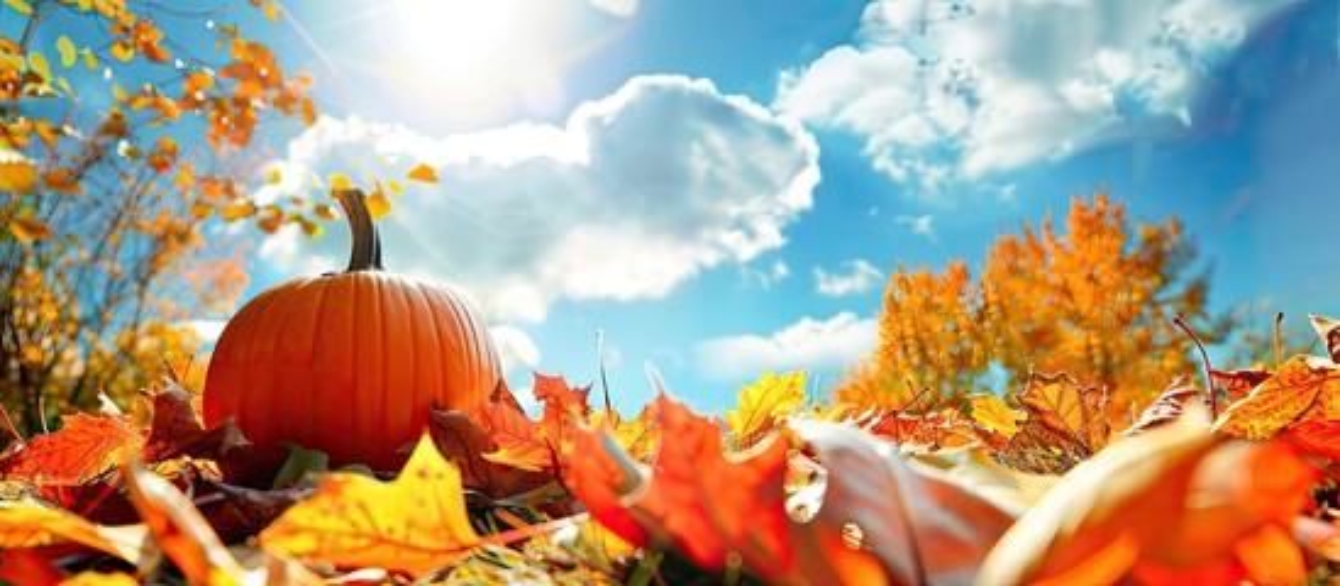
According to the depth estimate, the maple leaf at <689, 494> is 0.62 m from the camera.
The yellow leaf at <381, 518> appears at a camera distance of 0.63 m.
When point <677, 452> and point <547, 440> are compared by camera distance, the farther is point <547, 440>.
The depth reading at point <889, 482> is 0.62 m.
